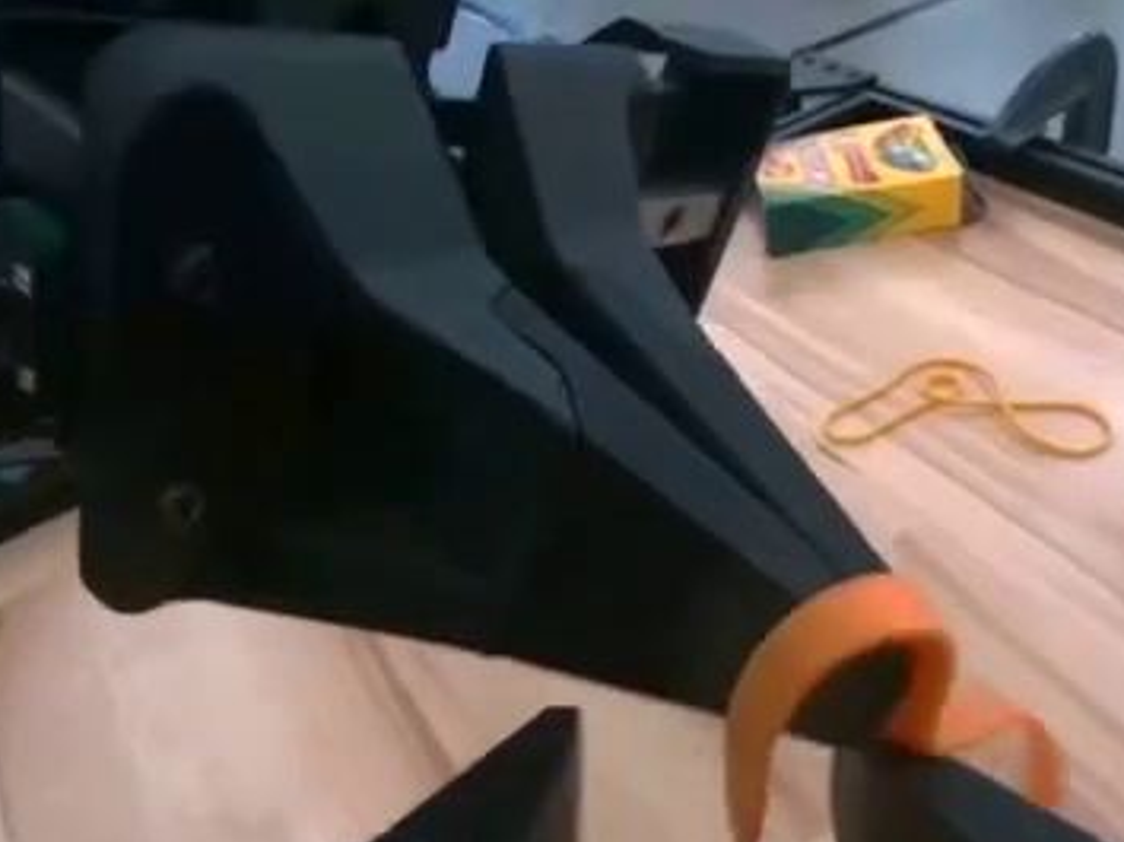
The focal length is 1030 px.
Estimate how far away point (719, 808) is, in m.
0.303
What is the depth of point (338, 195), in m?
0.089
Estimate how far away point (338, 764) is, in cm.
34.0
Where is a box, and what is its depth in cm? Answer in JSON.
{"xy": [862, 182], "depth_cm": 49.7}
